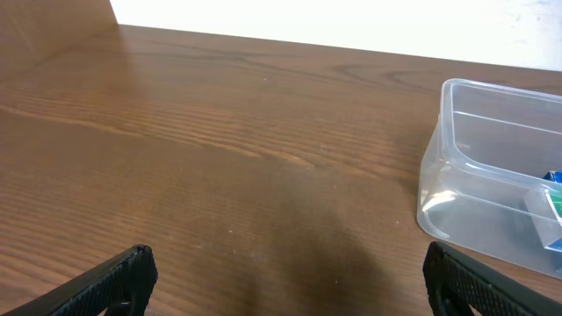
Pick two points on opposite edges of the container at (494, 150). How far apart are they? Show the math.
True size ≈ 15.7 cm
Edges: (485, 254), (514, 88)
Size in pixels = sqrt((514 - 485)^2 + (254 - 88)^2) = 169 px
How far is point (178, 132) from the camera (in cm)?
36.7
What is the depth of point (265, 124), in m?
0.385
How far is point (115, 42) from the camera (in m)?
0.578
